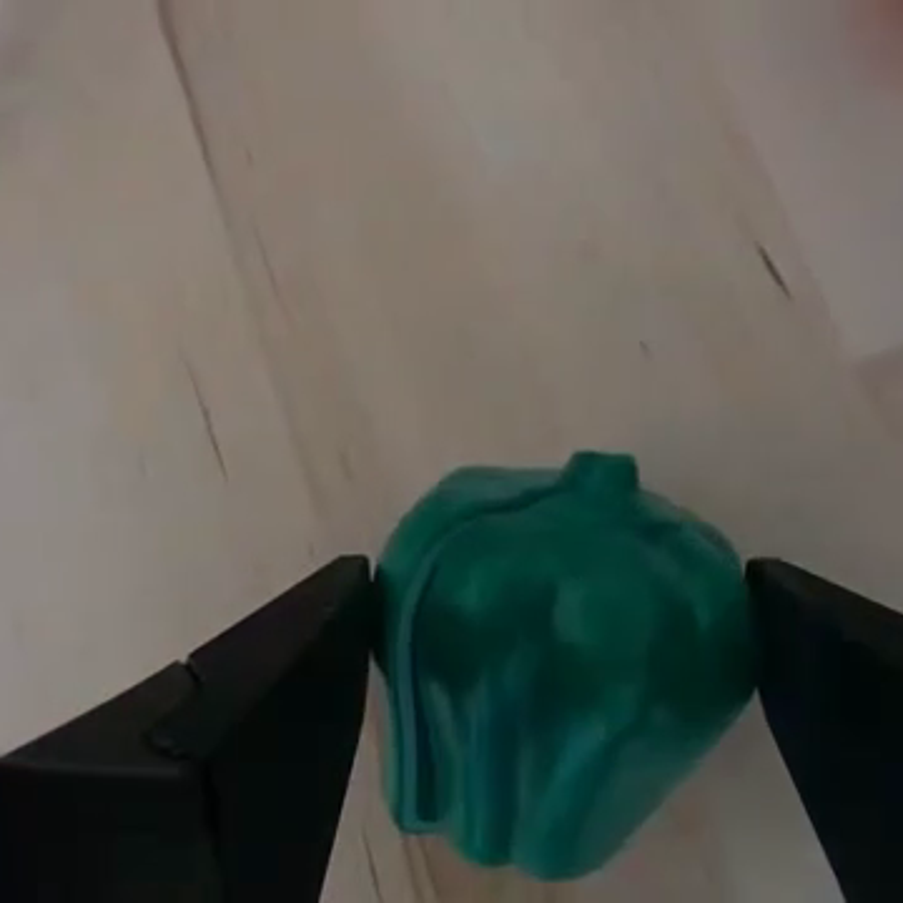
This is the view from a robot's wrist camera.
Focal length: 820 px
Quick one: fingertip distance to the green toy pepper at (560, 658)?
1.4 centimetres
